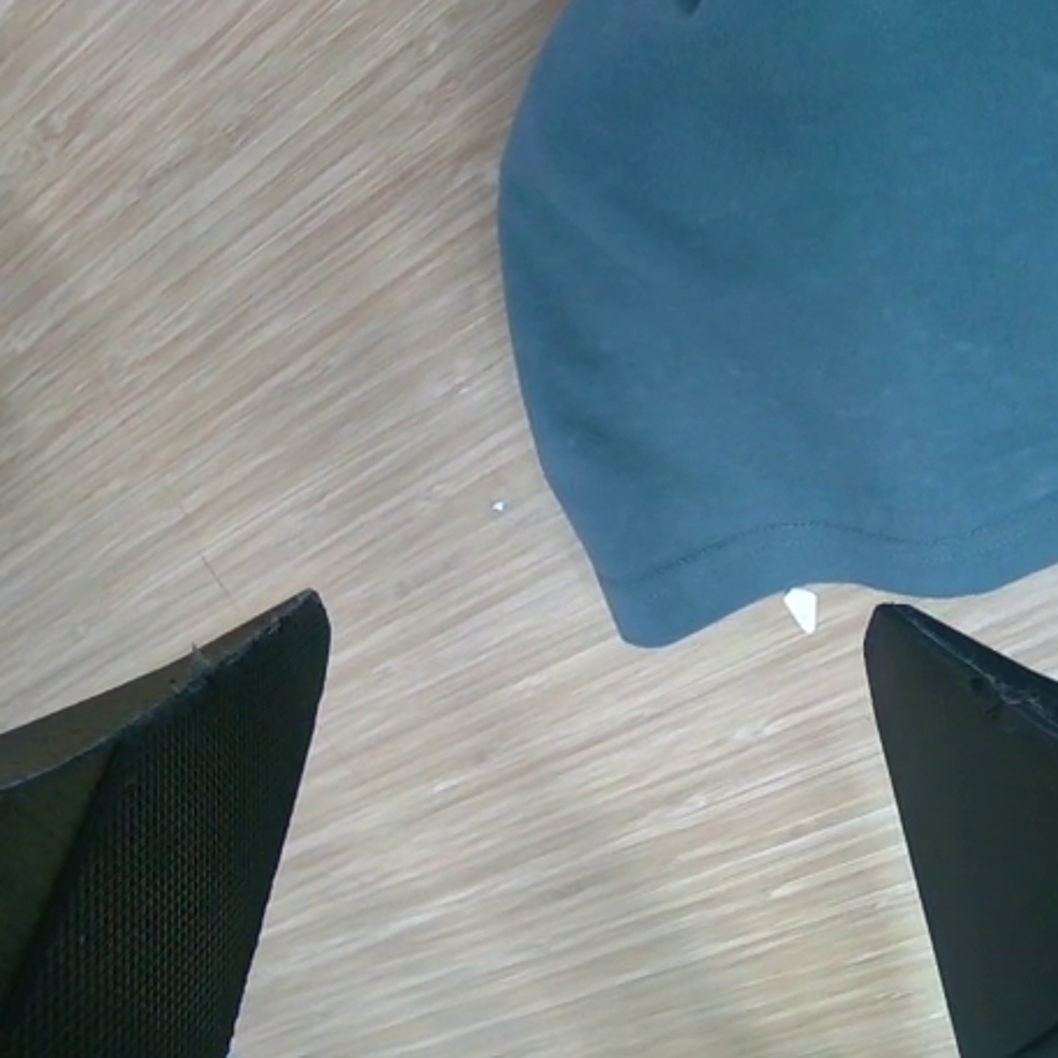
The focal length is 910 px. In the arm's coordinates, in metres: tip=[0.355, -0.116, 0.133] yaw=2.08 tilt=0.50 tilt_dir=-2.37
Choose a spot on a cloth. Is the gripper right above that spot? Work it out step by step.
Cloth: at (908, 253)
Going straight down, the gripper lands at: (660, 435)
Offset right in the image ≈ 0.056 m
Offset up in the image ≈ 0.049 m
Image right, in the arm's axes = (cos(yaw), sin(yaw)) = (cos(2.08), sin(2.08)) = (-0.487, 0.873)
Image up, in the arm's axes = (-sin(yaw), cos(yaw)) = (-0.873, -0.487)
Move = offset right × image right + offset up × image up = 0.056 × (-0.487, 0.873) + 0.049 × (-0.873, -0.487) = (-0.070, 0.025) m
New position = tip + move = (0.355, -0.116) + (-0.070, 0.025) = (0.285, -0.091) m
Length of the move = √((-0.070)² + 0.025²) = 0.074 m
Lined up (within 0.02 m)? 0.074 ≥ 0.02, so no
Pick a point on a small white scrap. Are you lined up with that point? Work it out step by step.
Small white scrap: at (799, 600)
Going straight down, the gripper lands at: (660, 435)
Offset right in the image ≈ 0.042 m
Offset up in the image ≈ -0.060 m
Image right, in the arm's axes = (cos(yaw), sin(yaw)) = (cos(2.08), sin(2.08)) = (-0.487, 0.873)
Image up, in the arm's axes = (-sin(yaw), cos(yaw)) = (-0.873, -0.487)
Move = offset right × image right + offset up × image up = 0.042 × (-0.487, 0.873) + (-0.060) × (-0.873, -0.487) = (0.032, 0.066) m
New position = tip + move = (0.355, -0.116) + (0.032, 0.066) = (0.387, -0.050) m
Length of the move = √(0.032² + 0.066²) = 0.073 m
Lined up (within 0.02 m)? 0.073 ≥ 0.02, so no
